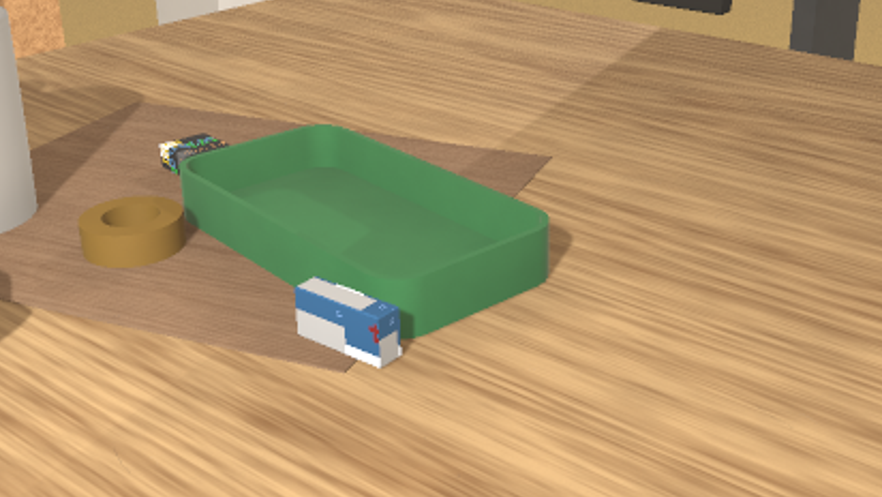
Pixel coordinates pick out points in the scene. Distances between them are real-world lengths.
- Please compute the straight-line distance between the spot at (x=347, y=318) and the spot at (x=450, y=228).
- approx. 144 mm
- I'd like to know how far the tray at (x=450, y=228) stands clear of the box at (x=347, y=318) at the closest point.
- approx. 7 mm
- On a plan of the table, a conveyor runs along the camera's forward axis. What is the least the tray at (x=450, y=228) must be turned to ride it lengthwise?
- approx. 39°
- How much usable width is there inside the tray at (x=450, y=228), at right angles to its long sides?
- approx. 107 mm
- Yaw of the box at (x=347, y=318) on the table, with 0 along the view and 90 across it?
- approx. 51°
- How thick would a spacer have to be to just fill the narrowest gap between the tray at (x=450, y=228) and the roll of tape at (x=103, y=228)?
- approx. 10 mm
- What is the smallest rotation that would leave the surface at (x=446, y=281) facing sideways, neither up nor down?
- approx. 1°
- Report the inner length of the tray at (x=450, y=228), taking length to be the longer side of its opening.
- approx. 212 mm
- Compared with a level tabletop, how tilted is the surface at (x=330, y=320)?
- approx. 90°
